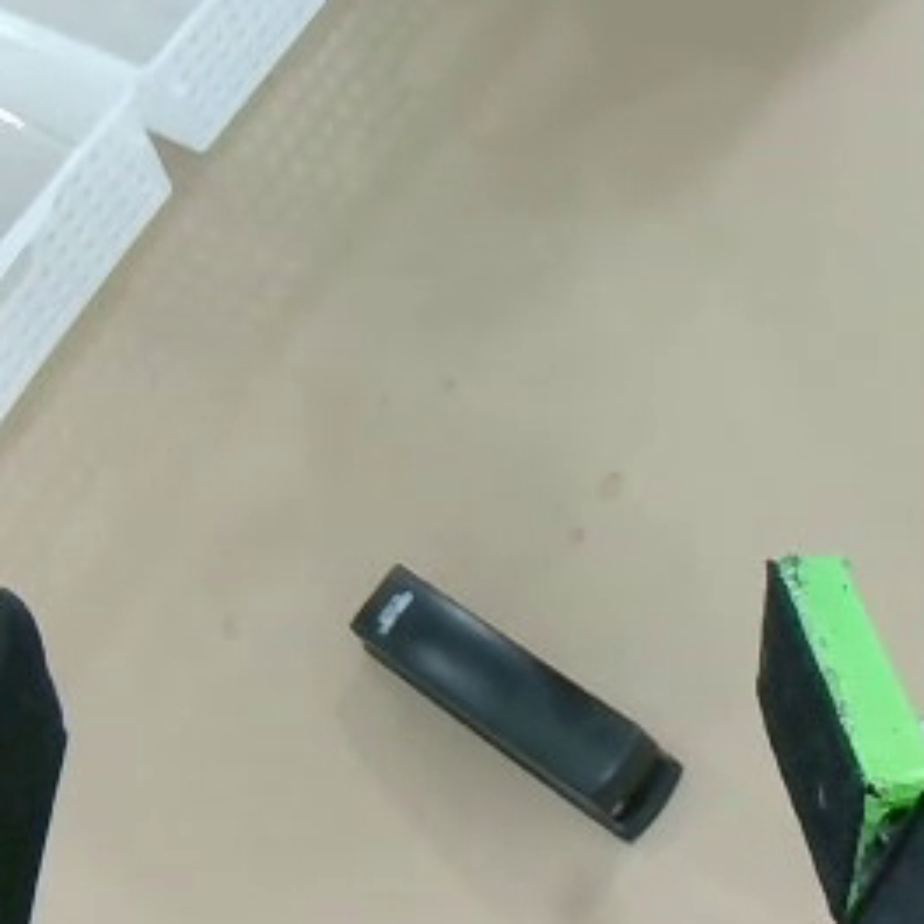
Teleop here, how wide is the stapler at <512, 708> so I can set the jaws?
1. 3.2 centimetres
2. 5.8 centimetres
3. 1.7 centimetres

1.

What's the biggest dimension of the stapler at <512, 708>?
1. 11.9 centimetres
2. 5.5 centimetres

1.

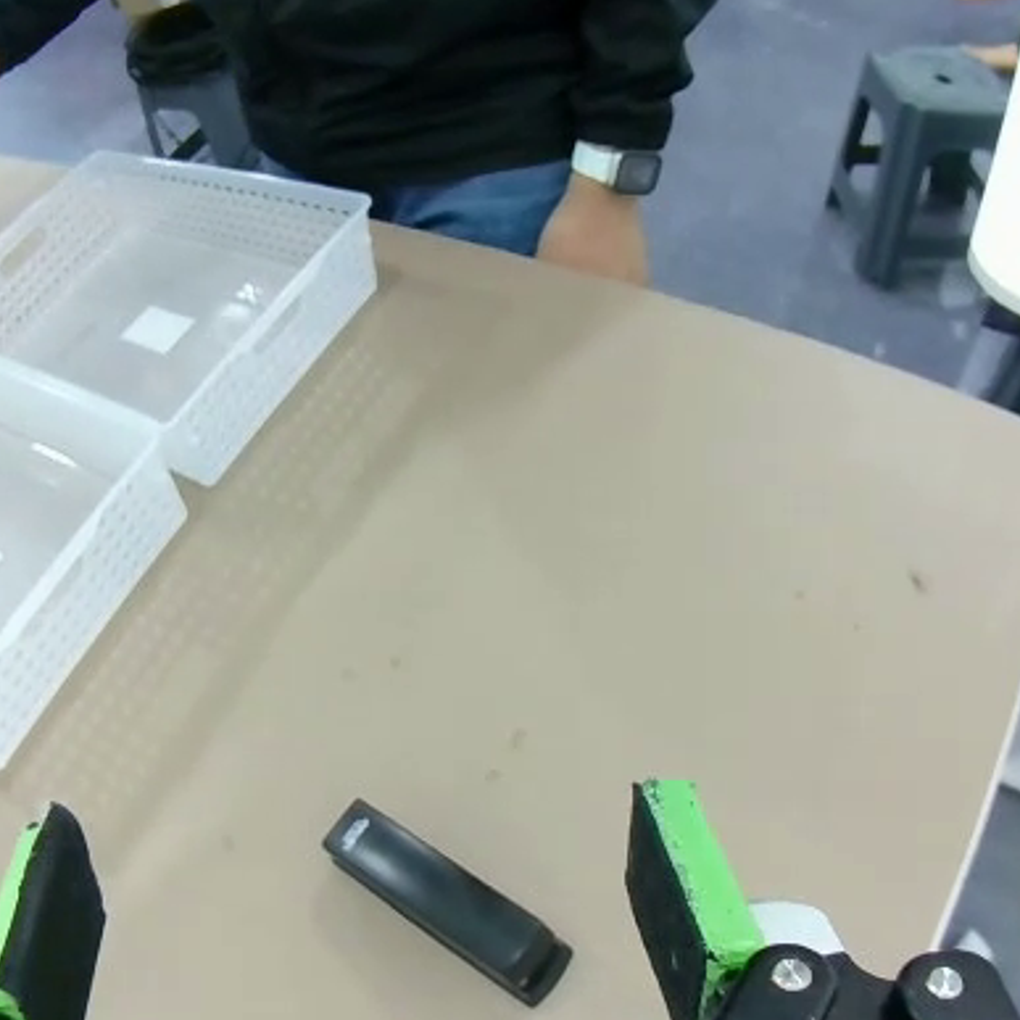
Teleop here, how wide is the black stapler at <446, 902> so I can set the jaws?
1. 1.6 centimetres
2. 6.2 centimetres
3. 3.2 centimetres
4. 12.0 centimetres

3.

What's the biggest dimension of the black stapler at <446, 902>?
1. 6.1 centimetres
2. 12.1 centimetres
3. 3.1 centimetres
4. 1.6 centimetres

2.

